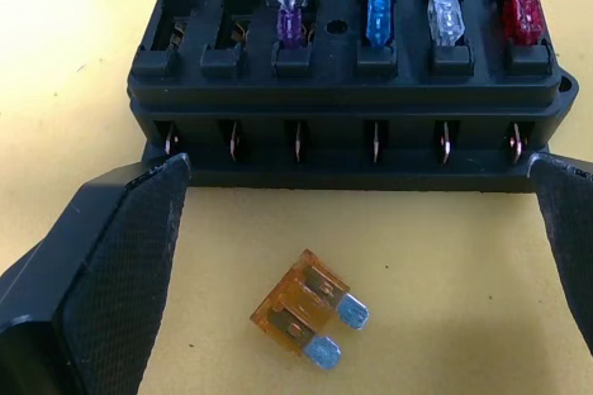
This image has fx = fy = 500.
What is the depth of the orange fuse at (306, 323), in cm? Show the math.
Actual size ≈ 1.8 cm
Opposite edges: (286, 348), (342, 281)
Size in the image = √((342 − 286)² + (348 − 281)²) = 87 px
Distance from the camera = focal length × actual size / size in the image = 500 × 1.8 / 87 = 10.3 cm
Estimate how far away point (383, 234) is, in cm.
11.4
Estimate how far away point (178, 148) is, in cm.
11.8
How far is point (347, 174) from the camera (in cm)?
11.4
